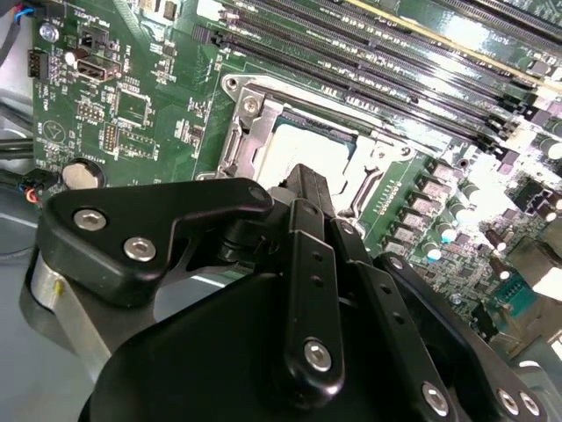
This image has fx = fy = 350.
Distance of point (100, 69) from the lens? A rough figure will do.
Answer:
Roughly 6 in.
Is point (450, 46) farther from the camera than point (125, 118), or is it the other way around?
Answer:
Point (125, 118).
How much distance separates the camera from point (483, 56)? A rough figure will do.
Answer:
Roughly 6 in.
